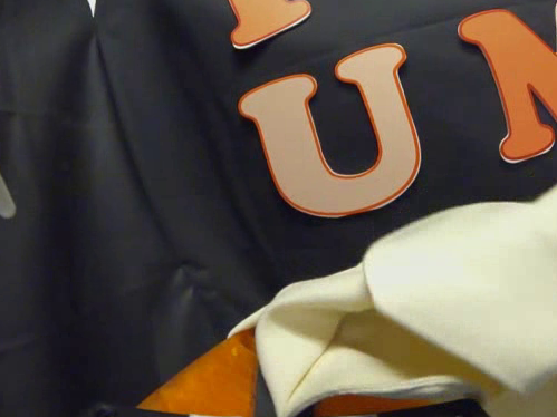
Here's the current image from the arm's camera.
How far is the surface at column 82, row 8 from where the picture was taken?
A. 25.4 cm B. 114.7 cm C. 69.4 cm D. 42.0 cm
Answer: C
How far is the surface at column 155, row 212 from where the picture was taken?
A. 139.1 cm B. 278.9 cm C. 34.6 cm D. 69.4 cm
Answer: D
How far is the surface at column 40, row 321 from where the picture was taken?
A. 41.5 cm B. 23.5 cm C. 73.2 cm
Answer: A
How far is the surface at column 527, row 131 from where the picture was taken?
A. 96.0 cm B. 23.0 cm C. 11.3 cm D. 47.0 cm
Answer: D
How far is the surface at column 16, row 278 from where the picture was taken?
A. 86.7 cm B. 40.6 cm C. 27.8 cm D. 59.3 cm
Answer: B
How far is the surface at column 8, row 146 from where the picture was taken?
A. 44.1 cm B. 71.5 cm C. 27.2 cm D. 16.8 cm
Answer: A
